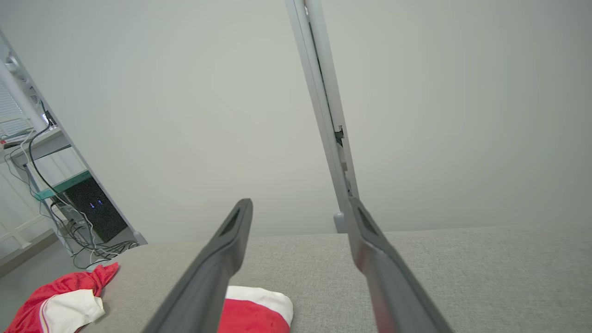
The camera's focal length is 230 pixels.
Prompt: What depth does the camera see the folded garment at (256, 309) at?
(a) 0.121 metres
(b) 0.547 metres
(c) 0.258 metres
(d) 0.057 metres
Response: c

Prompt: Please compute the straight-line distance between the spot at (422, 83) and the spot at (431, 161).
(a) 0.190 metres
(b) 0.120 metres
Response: a

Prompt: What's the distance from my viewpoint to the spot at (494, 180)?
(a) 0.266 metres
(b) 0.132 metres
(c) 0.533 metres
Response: c

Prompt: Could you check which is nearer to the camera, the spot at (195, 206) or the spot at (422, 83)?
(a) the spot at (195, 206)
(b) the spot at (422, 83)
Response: b

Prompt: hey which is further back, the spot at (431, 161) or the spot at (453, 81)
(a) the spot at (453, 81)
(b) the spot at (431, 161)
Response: b

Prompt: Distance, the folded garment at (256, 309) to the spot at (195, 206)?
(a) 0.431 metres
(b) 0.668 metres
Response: b

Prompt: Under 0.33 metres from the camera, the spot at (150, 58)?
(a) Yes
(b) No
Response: b

